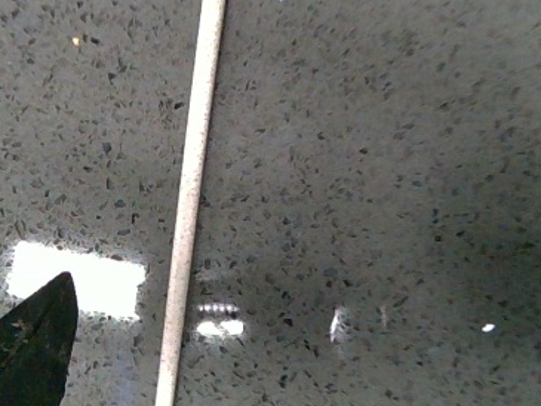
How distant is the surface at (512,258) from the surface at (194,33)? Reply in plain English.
A straight line from the surface at (194,33) to the surface at (512,258) would be 4.6 in long.

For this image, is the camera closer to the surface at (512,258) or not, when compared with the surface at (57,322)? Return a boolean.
false

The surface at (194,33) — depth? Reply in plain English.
From the lens, the surface at (194,33) is about 6.9 in away.

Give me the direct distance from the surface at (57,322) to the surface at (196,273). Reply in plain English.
The distance of the surface at (57,322) from the surface at (196,273) is about 3.6 in.

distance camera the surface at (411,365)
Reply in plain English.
The camera's distance to the surface at (411,365) comes out to 7.2 in.

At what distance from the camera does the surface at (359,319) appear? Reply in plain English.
Relative to the camera, the surface at (359,319) sits at a depth of 7.2 in.

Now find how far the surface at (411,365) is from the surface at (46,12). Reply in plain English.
In the real scene, the surface at (46,12) and the surface at (411,365) are separated by 6.1 in, point to point.

